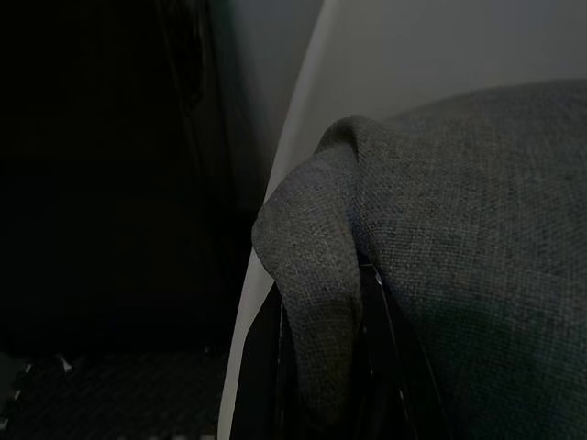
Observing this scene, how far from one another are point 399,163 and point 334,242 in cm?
4.0

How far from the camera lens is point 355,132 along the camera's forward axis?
11.5 cm

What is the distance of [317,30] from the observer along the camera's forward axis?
39.6 cm

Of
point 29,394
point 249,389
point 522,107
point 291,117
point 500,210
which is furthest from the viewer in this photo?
point 29,394

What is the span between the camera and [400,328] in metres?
0.071

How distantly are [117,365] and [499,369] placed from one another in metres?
0.855

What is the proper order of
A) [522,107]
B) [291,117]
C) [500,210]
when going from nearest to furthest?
[500,210] → [522,107] → [291,117]

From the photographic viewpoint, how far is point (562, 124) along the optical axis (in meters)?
0.114

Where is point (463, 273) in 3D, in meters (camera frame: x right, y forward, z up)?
(0.037, 0.083, -0.012)

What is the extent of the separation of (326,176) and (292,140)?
13.63 inches

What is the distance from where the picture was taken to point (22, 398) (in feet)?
2.389

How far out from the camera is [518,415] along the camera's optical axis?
7.1cm

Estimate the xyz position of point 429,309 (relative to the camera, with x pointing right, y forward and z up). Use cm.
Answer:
(3.0, 8.3, -2.0)

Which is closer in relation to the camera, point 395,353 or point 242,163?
point 395,353

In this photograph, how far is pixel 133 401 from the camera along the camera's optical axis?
0.728m

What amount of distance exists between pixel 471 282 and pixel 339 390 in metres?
0.038

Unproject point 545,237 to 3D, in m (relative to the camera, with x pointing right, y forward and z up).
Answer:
(0.057, 0.085, -0.005)

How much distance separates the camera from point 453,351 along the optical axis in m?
0.079

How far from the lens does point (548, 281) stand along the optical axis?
79 mm

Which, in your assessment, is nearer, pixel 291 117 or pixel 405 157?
pixel 405 157

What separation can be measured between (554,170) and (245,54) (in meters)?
0.657
